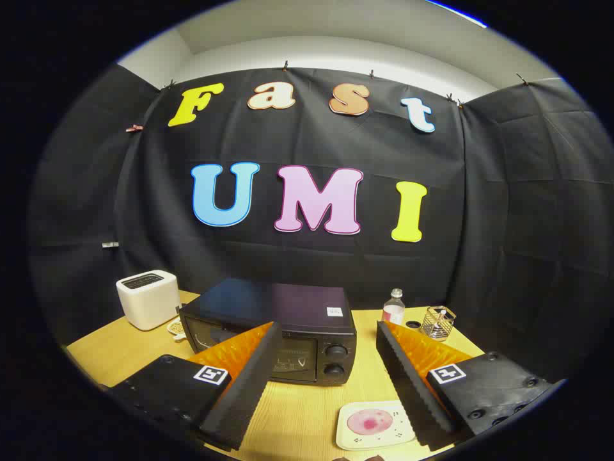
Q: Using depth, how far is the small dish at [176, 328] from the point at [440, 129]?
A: They're about 1593 mm apart.
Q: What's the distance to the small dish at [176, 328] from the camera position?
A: 468 mm from the camera.
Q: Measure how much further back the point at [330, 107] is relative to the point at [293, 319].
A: 554 mm more distance.
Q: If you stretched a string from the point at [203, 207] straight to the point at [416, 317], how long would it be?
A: Around 1023 mm.
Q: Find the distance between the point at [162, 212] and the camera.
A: 825 mm or so.
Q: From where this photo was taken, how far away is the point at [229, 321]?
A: Around 310 mm.
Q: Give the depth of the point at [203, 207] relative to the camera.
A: Approximately 856 mm.
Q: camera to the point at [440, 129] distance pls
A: I'd estimate 896 mm.
